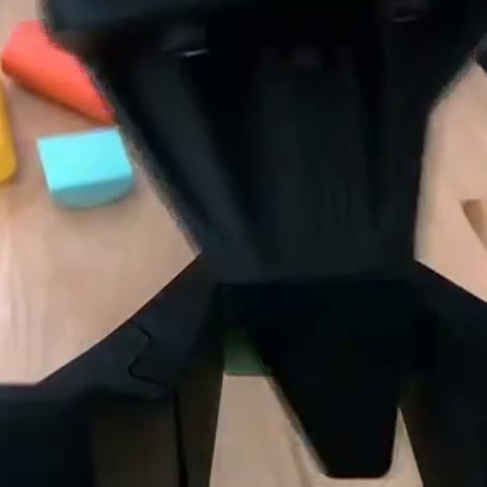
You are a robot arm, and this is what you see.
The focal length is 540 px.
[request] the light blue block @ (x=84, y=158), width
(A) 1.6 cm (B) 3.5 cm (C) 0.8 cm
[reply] B
